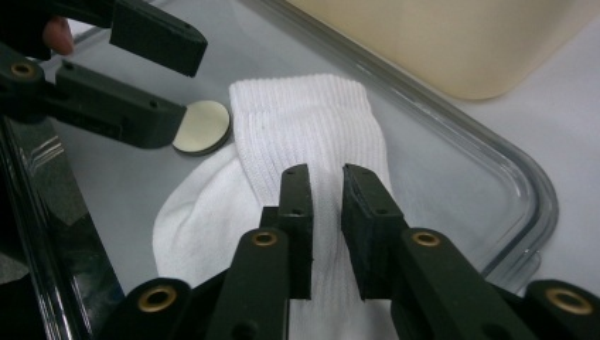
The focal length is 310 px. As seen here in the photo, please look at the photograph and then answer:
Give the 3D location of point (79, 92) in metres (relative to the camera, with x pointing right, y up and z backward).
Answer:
(-0.070, 0.025, -0.098)

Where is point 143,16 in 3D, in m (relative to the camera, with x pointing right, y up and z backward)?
(-0.069, 0.068, -0.135)

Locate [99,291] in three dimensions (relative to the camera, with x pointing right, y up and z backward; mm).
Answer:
(-88, -54, -135)

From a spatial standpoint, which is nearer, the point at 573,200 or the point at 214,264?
the point at 214,264

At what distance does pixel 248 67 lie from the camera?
19.6cm

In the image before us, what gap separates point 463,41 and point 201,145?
0.133m

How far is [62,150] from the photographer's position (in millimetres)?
181

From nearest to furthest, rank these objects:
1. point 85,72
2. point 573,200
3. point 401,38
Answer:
point 85,72 → point 573,200 → point 401,38

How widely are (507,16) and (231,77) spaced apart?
5.69 inches

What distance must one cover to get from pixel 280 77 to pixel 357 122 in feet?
0.254

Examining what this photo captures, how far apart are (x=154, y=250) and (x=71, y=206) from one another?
3.21 inches

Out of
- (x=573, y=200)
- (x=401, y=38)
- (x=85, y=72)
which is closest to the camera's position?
(x=85, y=72)

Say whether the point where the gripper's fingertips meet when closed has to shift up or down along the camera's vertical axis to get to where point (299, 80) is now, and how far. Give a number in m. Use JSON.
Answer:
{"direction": "up", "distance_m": 0.047}

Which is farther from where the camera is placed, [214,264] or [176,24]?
[176,24]

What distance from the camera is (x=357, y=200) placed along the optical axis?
0.083 metres

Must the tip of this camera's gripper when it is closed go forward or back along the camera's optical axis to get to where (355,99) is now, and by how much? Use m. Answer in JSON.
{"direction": "forward", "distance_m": 0.028}

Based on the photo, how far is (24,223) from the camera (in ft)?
0.506

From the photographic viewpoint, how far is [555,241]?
120 mm

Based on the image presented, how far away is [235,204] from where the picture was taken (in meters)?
0.114

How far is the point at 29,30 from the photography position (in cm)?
13.1

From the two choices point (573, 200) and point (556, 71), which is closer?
point (573, 200)

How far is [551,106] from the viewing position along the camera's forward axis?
0.495ft

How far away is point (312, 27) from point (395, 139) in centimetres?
10.1

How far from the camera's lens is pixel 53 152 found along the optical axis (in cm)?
18.2

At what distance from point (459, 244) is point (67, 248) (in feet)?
0.587

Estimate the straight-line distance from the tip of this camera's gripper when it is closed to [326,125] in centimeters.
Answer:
2.4

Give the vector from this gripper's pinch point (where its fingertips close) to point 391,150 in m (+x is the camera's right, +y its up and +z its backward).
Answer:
(0.036, 0.016, -0.038)
